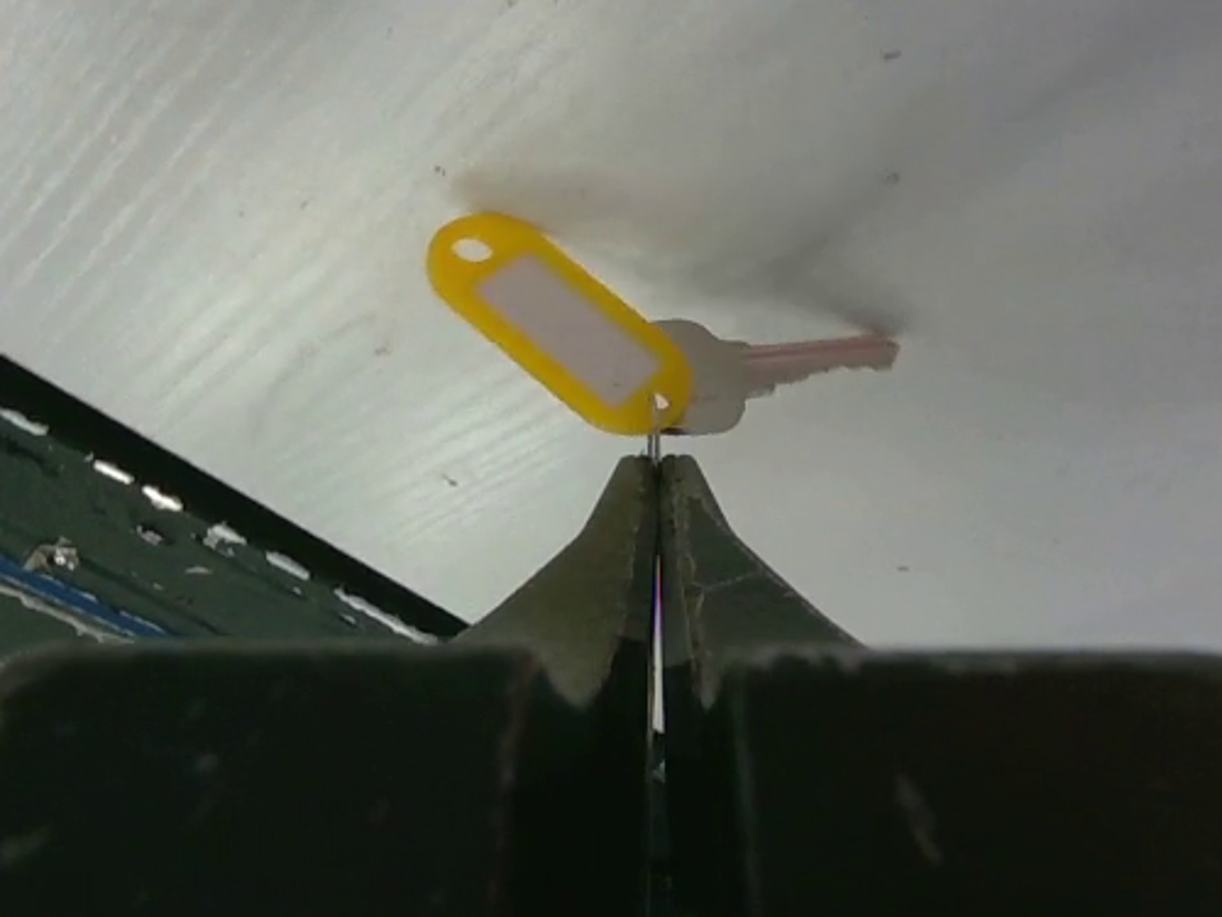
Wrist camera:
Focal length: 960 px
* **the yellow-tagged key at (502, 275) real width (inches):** 0.7
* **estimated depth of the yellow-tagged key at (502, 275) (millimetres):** 150
